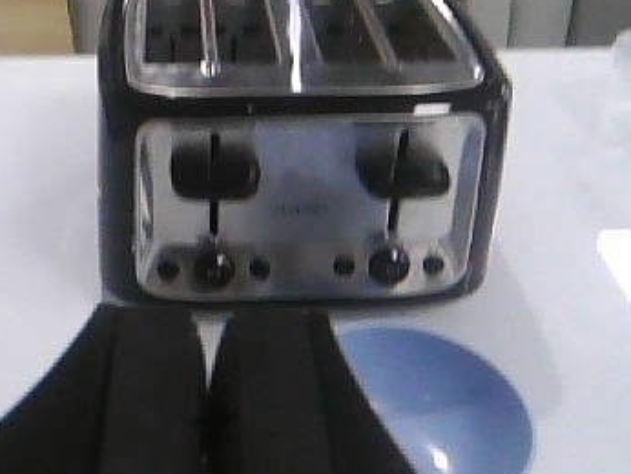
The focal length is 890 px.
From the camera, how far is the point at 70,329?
0.60m

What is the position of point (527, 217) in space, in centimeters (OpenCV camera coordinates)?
(16.8, -1.6, 74.2)

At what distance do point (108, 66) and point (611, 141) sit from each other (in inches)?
19.70

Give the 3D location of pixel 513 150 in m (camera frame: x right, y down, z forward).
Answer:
(0.176, -0.079, 0.827)

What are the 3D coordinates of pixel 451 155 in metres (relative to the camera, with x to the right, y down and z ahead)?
(0.082, -0.050, 0.558)

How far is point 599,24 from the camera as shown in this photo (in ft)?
4.78

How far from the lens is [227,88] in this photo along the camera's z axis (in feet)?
1.73

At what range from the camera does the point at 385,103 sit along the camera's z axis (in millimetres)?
530

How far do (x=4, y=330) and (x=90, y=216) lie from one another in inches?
5.45

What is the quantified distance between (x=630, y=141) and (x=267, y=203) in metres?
0.43

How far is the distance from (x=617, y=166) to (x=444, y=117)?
330mm

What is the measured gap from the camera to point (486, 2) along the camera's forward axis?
133.5cm

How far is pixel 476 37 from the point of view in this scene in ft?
1.99

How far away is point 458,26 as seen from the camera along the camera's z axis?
61.6cm

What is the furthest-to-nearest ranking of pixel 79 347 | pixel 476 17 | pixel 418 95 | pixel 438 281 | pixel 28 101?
pixel 476 17
pixel 28 101
pixel 438 281
pixel 418 95
pixel 79 347

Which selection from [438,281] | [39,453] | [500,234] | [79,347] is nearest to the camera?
[39,453]

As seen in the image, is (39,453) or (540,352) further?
(540,352)

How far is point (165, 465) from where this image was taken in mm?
84

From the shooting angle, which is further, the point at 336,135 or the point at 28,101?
the point at 28,101

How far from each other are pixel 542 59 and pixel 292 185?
1.693 feet

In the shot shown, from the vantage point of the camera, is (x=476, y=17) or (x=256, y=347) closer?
(x=256, y=347)

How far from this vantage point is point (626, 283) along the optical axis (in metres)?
0.69

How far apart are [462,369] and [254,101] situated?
0.20 metres
